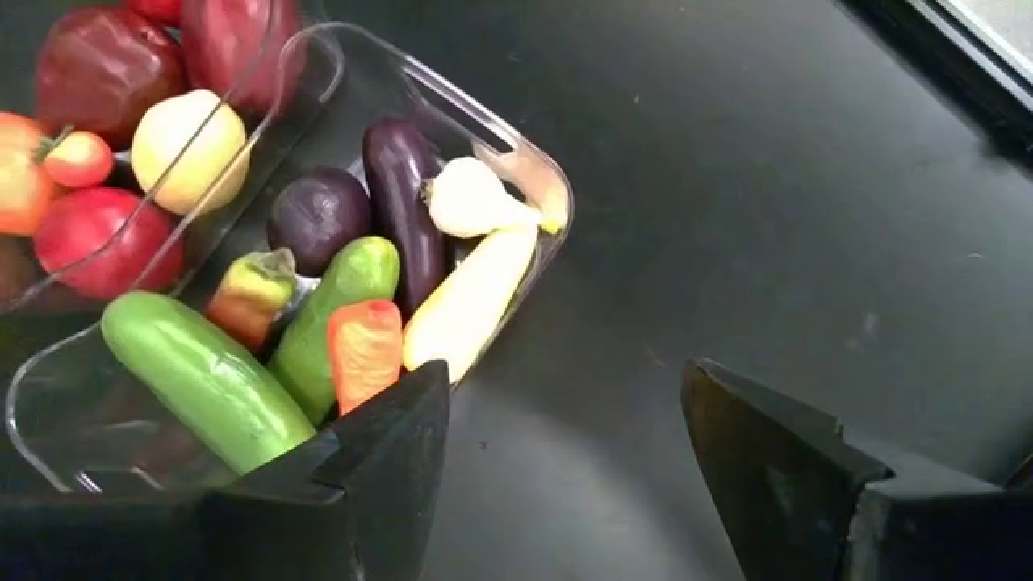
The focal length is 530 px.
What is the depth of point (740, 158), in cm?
35.6
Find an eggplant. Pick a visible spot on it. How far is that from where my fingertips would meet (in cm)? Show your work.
Where the fingertips would meet: at (579, 383), depth ≈ 10.9 cm
Eggplant: at (320, 217), depth ≈ 29.4 cm
Ahead = object depth − fingertip depth = 29.4 − 10.9 = 18.5 cm
Right of the fingertips ≈ -12.8 cm
Down from the fingertips ≈ -6.1 cm
Total distance = √(ahead² + right² + down²) = √(18.5² + (-12.8)² + (-6.1)²) = 23.3 cm
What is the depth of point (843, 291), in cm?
34.4
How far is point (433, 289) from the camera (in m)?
0.32
